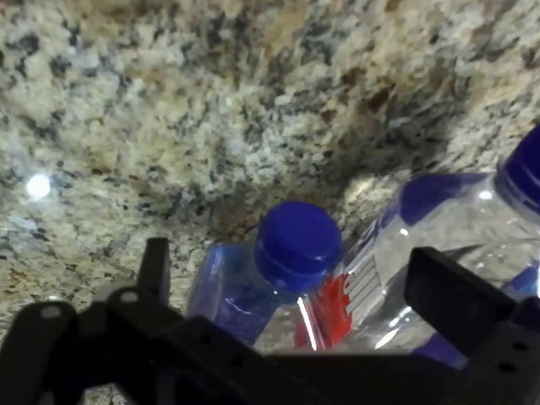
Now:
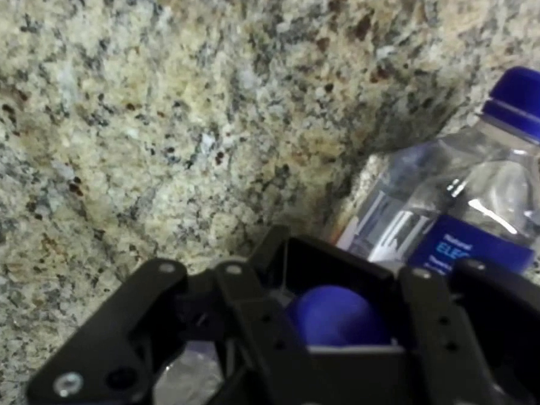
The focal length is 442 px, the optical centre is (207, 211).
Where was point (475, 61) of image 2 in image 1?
[495, 130]
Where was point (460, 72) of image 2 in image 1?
[475, 140]
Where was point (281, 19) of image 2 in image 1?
[282, 92]
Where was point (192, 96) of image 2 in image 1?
[170, 162]
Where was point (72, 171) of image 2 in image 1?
[34, 224]
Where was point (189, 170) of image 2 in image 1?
[166, 220]
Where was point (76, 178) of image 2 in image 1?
[40, 229]
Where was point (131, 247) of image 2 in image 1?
[107, 274]
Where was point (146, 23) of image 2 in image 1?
[111, 95]
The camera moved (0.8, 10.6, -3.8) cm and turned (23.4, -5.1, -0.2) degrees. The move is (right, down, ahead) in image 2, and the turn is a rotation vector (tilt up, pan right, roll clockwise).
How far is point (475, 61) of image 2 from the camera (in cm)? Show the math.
Match in image 1: (495, 130)
Lens distortion: small
With the camera's turn undone = (495, 130) rotated by (-23.4, 5.1, 0.2) degrees = (558, 315)
Shift in y = 315 − 61 = 254 px
Pixels from centre = 315 − 211 = 104 px
Depth = (focal length × move down − pixels from centre × move ahead) ÷ shift = (442 × 10.6 − 104 × (-3.8)) ÷ 254 = (4685.2 − (-395.2)) ÷ 254 = 5080.4 ÷ 254 = 20.0 cm
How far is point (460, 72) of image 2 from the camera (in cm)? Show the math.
Match in image 1: (475, 140)
Lens distortion: small
With the camera's turn undone = (475, 140) rotated by (-23.4, 5.1, 0.2) degrees = (538, 326)
Shift in y = 326 − 72 = 254 px
Pixels from centre = 326 − 211 = 115 px
Depth = (focal length × move down − pixels from centre × move ahead) ÷ shift = (442 × 10.6 − 115 × (-3.8)) ÷ 254 = (4685.2 − (-437)) ÷ 254 = 5122.2 ÷ 254 = 20.2 cm
